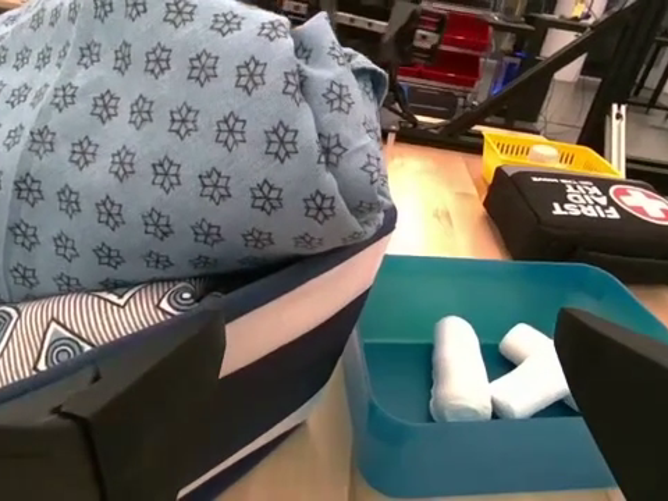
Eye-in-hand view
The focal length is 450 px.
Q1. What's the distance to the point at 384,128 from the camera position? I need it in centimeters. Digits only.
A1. 67.3

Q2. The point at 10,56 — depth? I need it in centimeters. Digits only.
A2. 16.5

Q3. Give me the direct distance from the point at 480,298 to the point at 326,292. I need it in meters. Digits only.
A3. 0.178

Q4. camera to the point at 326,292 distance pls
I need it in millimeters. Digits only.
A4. 161

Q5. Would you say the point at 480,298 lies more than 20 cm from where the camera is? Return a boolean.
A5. true

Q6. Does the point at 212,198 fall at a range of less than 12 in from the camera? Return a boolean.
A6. true

